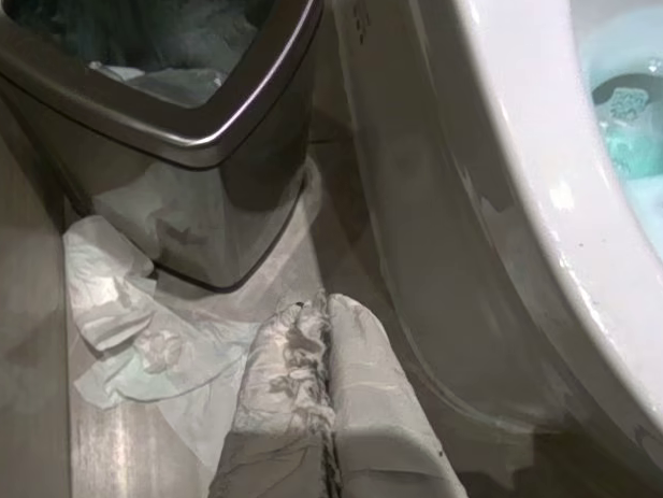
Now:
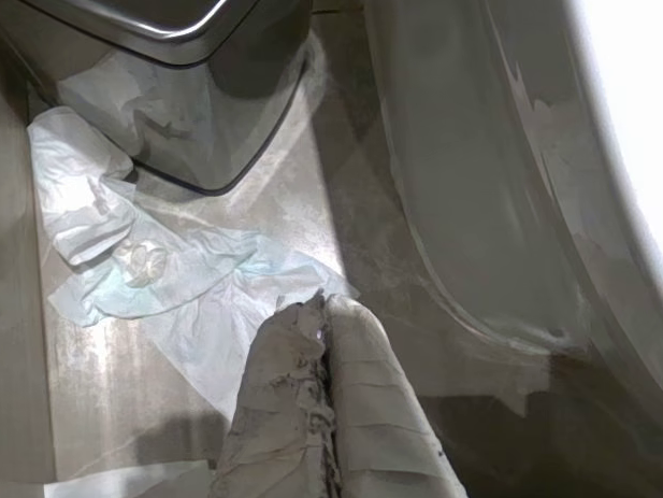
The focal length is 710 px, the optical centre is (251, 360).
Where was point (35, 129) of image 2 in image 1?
[70, 235]
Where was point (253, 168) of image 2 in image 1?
[259, 269]
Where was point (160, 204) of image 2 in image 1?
[177, 301]
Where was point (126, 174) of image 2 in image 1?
[147, 274]
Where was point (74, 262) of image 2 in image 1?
[99, 349]
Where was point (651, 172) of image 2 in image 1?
[556, 219]
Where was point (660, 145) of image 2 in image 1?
[561, 200]
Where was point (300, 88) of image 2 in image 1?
[299, 203]
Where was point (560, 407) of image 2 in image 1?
[546, 482]
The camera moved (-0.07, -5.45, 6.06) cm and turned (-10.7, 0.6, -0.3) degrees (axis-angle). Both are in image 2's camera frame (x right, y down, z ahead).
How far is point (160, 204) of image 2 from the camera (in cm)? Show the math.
In image 1: (177, 301)
Lens distortion: small
Without the rotation = (177, 301) rotated by (10.7, -0.6, 0.3) degrees = (167, 163)
Disparity in y = 163 - 204 = -41 px
Pixels from centre = 163 - 360 = -197 px
Depth = (focal length × move down - pixels from centre × move ahead) / disparity = (710 × (-5.45) - (-197) × 6.06) / (-41) = (-3869.5 - (-1193.82)) / (-41) = -2675.68 / (-41) = 65.3 cm
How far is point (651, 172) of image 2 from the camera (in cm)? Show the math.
In image 1: (556, 219)
Lens distortion: small
Without the rotation = (556, 219) rotated by (10.7, -0.6, 0.3) degrees = (565, 77)
Disparity in y = 77 - 172 = -95 px
Pixels from centre = 77 - 360 = -283 px
Depth = (focal length × move down - pixels from centre × move ahead) / disparity = (710 × (-5.45) - (-283) × 6.06) / (-95) = (-3869.5 - (-1714.98)) / (-95) = -2154.52 / (-95) = 22.7 cm
